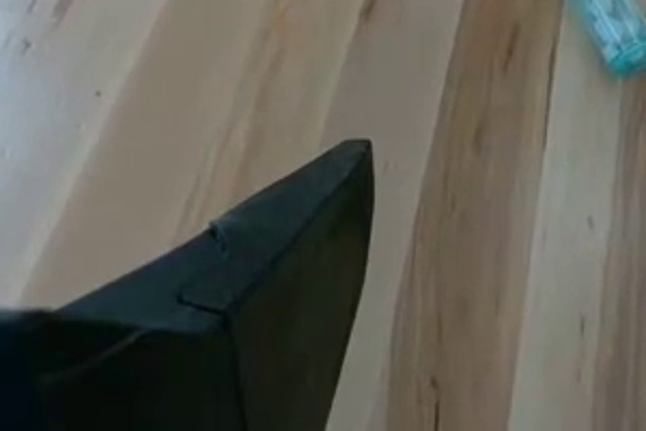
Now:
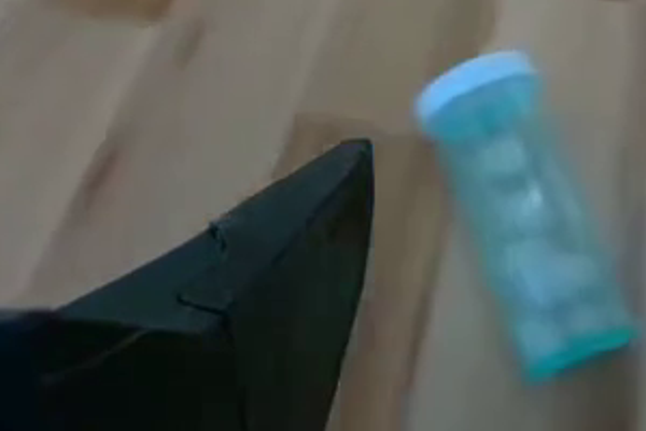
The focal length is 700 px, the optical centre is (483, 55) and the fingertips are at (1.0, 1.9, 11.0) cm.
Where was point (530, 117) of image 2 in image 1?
out of view
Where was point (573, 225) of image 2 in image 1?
[628, 7]
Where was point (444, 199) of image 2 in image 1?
[556, 6]
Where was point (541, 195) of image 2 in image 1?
out of view
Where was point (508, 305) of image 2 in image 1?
[596, 42]
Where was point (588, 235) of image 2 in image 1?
[635, 12]
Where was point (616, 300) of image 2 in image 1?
out of view
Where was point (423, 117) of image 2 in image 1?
out of view
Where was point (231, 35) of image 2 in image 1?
out of view
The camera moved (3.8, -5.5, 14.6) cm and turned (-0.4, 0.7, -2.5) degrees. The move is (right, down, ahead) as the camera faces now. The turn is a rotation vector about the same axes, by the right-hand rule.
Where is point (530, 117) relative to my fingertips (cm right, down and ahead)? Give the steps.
Same point in image 1: out of view, so can't triangulate
Depth ≈ 15.1 cm
Right of the camera = (x - centre x) · depth / focal length = (530 - 483) · 15.1 / 700 = 1.0 cm
Down from the camera = (y - centre y) · depth / focal length = (117 - 55) · 15.1 / 700 = 1.3 cm
Offset = (right, down, depth) - fingertips = (1.0, 1.3, 15.1) - (1.0, 1.9, 11.0) = (0.0, -0.6, 4.1) cm
Is that point where the fingertips would close? no
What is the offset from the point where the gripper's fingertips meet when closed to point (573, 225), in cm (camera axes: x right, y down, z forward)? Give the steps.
Same point in image 1: (628, 7)
Lens distortion: small
With the camera's turn undone = (628, 7) rotated by (0.4, -0.7, 2.5) degrees = (621, 8)
Shift in y = 8 - 225 = -217 px
Pixels from centre = 8 - 55 = -47 px
Depth = (focal length · move down - pixels from centre · move ahead) / shift = (700 · (-5.5) - (-47) · 14.6) / (-217) = (-3850 - (-686.2)) / (-217) = -3163.8 / (-217) = 14.6 cm
Right of the camera = (x - centre x) · depth / focal length = (573 - 483) · 14.6 / 700 = 1.9 cm
Down from the camera = (y - centre y) · depth / focal length = (225 - 55) · 14.6 / 700 = 3.5 cm
Offset = (right, down, depth) - fingertips = (1.9, 3.5, 14.6) - (1.0, 1.9, 11.0) = (0.9, 1.6, 3.6) cm
Is that point where the fingertips would close? no
